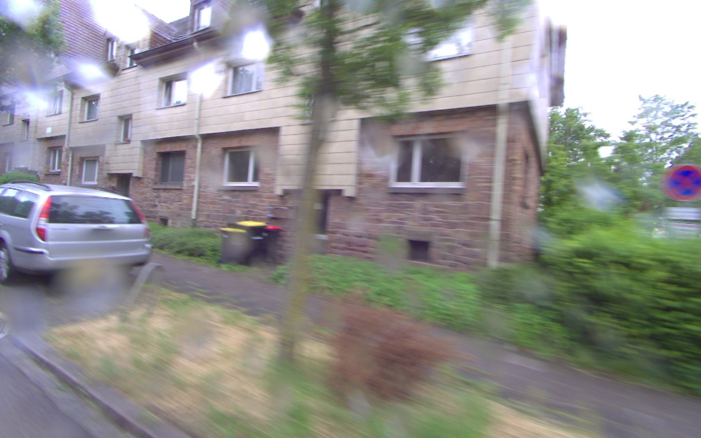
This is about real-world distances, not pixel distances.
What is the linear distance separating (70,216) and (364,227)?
5654 millimetres

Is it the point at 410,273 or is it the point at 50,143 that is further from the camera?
the point at 50,143

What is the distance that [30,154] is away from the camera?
18535 millimetres

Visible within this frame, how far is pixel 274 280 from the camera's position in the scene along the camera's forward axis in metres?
7.47

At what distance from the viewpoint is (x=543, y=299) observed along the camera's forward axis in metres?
5.76

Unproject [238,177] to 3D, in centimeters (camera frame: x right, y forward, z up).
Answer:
(-417, 1328, 183)

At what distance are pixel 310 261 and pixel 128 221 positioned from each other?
429 cm

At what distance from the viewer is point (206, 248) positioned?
30.2 feet

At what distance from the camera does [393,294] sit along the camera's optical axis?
6162 mm

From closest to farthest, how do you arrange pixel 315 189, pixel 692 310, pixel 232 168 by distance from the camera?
pixel 315 189 < pixel 692 310 < pixel 232 168

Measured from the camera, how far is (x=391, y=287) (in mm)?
6328

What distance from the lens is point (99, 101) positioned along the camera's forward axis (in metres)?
15.9

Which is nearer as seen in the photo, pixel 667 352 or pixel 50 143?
pixel 667 352

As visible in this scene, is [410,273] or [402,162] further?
[402,162]

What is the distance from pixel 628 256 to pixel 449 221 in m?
3.62

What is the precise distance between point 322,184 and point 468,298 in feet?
12.5

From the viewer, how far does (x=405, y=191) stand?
27.2ft

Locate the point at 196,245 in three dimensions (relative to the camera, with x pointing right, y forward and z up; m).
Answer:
(-4.12, 9.53, -0.41)

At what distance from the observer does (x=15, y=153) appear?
19610mm

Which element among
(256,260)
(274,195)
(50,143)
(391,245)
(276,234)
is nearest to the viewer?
(391,245)

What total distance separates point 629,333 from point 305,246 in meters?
4.18

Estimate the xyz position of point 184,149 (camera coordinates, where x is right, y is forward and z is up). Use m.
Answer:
(-5.85, 12.58, 2.66)

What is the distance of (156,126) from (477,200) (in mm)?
11726
